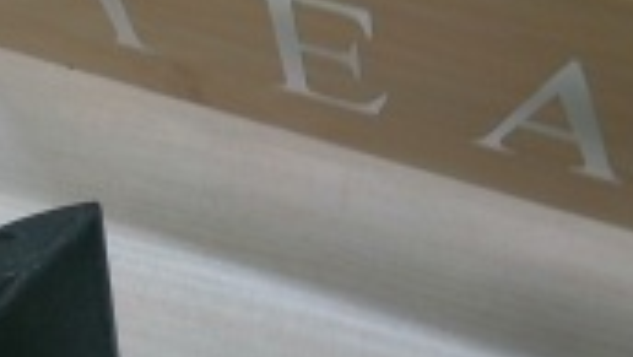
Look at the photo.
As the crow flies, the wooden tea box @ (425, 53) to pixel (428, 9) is 1.3 cm.
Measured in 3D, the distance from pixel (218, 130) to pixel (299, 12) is 5.4 cm.
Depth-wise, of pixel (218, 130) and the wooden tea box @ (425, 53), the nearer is the wooden tea box @ (425, 53).
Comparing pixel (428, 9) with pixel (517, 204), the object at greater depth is pixel (517, 204).
